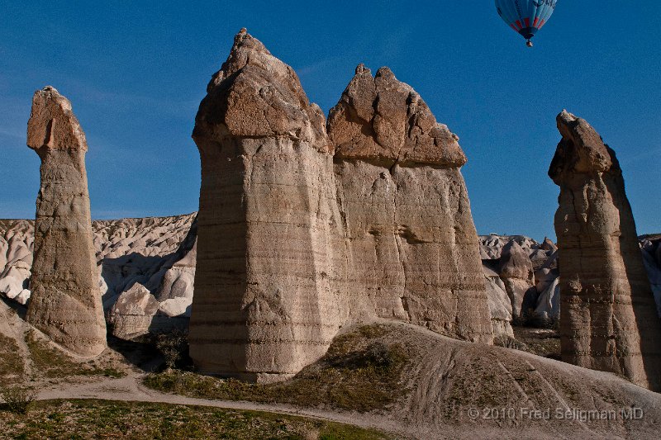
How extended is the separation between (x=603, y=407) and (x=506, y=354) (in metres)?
3.13

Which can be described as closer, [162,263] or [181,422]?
[181,422]

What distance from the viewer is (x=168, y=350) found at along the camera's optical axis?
25781mm

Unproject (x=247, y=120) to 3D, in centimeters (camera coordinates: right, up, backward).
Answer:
(-242, 292, -2497)

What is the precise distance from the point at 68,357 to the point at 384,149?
12437mm

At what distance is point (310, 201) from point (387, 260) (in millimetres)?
4842

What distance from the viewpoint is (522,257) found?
177ft

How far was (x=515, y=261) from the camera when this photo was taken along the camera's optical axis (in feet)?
176

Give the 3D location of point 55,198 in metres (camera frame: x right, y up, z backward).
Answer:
(-8.47, 0.66, -26.39)

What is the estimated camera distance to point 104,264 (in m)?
59.9

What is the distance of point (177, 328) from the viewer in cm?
3241

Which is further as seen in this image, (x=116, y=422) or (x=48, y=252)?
(x=48, y=252)

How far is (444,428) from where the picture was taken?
20.9 metres

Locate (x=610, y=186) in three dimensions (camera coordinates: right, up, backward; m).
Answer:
(10.23, 1.24, -31.33)

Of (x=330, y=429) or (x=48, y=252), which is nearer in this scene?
(x=330, y=429)

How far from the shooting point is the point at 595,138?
31.8 metres

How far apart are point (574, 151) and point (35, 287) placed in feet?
63.6

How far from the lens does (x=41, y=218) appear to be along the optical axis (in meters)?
26.4

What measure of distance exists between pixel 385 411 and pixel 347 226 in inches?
333

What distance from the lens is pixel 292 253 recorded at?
81.0 ft

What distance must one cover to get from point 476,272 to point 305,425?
11.9 meters

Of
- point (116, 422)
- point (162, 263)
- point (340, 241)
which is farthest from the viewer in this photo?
point (162, 263)

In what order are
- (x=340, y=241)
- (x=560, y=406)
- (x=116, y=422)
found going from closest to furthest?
(x=116, y=422), (x=560, y=406), (x=340, y=241)
